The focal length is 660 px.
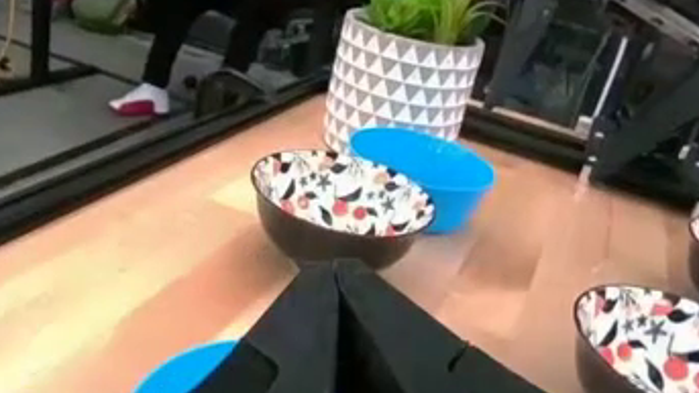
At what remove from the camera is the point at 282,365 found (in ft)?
0.228

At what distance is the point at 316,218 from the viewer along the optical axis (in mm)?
483

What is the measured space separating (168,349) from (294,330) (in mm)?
290

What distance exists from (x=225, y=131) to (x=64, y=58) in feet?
8.847

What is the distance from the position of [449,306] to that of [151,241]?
203 millimetres

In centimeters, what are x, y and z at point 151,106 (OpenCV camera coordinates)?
(-80.5, -36.4, 259.1)

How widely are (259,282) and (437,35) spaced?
29.5 cm

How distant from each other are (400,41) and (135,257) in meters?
0.298

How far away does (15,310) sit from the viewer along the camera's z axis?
0.340 metres

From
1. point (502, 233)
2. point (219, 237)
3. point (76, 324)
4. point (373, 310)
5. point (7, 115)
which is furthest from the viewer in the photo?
point (7, 115)

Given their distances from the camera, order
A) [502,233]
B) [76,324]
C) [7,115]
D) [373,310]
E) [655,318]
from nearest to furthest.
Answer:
[373,310] < [76,324] < [655,318] < [502,233] < [7,115]

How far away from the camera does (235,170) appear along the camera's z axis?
1.843ft

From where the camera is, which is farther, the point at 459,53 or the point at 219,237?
the point at 459,53

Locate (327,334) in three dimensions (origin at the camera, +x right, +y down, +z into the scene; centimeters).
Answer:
(-0.3, 1.7, 8.0)

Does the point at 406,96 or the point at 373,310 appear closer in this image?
the point at 373,310

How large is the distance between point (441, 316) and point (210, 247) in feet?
0.518

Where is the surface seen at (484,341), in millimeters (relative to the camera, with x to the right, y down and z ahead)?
(80, 89, 424)

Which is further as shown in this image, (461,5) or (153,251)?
(461,5)

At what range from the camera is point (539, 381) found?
1.312 ft

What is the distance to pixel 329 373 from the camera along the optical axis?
7.1 cm

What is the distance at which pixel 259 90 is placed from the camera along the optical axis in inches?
26.63

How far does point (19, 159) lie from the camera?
204.9 centimetres

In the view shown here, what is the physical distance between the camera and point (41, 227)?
417mm
